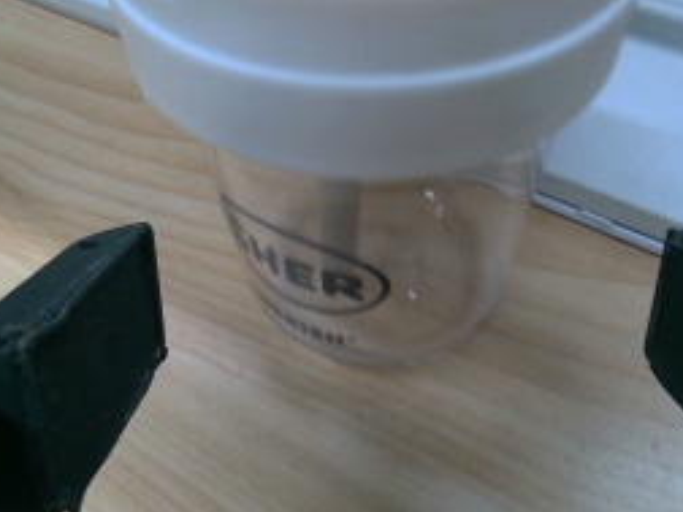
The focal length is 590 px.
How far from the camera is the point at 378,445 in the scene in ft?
0.476

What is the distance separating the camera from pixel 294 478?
0.466 ft

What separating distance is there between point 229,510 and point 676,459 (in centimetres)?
10.6

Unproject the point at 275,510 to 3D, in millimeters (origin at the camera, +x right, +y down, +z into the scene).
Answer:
(-15, 59, 138)

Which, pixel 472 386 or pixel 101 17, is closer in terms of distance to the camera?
pixel 472 386

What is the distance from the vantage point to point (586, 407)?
0.147 m

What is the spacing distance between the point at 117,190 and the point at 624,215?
15.8cm

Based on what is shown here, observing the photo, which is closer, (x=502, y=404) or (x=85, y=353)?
(x=85, y=353)

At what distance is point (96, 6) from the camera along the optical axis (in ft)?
0.760

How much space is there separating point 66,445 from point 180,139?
0.154 m

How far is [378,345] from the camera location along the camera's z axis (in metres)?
0.151

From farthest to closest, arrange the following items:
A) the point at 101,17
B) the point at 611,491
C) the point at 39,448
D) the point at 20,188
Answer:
the point at 101,17, the point at 20,188, the point at 611,491, the point at 39,448

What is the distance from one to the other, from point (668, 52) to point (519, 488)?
0.156 m

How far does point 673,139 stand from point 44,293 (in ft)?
0.575

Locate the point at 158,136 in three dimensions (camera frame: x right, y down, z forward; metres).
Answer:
(-0.064, -0.042, 0.208)

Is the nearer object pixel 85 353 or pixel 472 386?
pixel 85 353

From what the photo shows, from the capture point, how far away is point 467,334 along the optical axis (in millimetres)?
159

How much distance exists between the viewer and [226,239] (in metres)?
0.182

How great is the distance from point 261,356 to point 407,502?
5.3 centimetres

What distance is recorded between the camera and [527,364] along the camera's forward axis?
15.4 cm

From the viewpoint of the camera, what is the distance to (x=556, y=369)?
15.3 cm

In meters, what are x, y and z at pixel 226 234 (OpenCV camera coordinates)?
(-0.035, -0.007, 0.183)

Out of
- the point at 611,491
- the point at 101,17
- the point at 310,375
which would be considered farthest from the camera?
the point at 101,17
